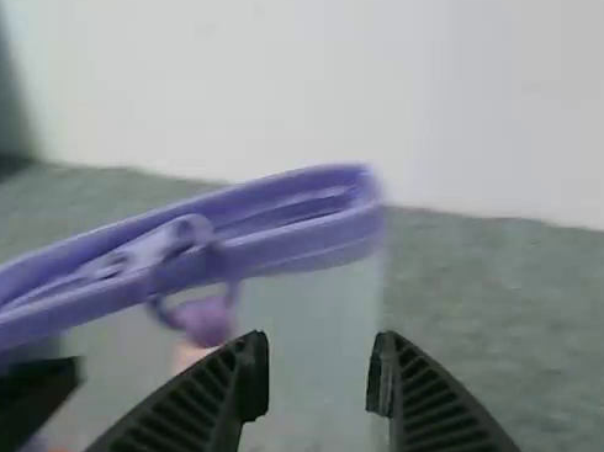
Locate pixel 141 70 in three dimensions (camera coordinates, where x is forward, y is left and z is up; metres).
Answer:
(0.549, 0.156, 0.151)

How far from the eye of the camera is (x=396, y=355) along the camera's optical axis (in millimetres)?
115

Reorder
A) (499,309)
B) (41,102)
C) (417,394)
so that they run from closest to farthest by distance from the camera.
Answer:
1. (417,394)
2. (499,309)
3. (41,102)

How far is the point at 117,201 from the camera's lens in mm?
560

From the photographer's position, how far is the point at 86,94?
0.578m

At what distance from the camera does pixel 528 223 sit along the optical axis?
523mm

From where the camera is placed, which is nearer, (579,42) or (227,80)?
(579,42)

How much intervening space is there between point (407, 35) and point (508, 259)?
0.210 meters

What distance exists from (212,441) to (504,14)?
1.455 ft

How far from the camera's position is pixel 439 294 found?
438 mm

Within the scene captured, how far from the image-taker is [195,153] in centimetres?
58.3

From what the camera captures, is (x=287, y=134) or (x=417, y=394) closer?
(x=417, y=394)

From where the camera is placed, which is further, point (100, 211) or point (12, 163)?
point (12, 163)

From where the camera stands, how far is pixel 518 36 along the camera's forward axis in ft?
1.478

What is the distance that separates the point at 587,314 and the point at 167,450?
40.8 cm

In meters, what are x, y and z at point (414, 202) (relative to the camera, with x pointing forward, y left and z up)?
(0.550, -0.112, 0.023)

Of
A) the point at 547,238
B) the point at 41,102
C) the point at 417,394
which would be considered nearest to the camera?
the point at 417,394

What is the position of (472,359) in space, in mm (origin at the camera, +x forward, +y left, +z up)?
(382, -119, -92)

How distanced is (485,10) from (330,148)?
0.180 metres

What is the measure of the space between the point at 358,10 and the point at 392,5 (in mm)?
29

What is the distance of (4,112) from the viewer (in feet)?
2.016

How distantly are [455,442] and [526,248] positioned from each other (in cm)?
44.1

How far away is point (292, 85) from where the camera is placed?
0.518m
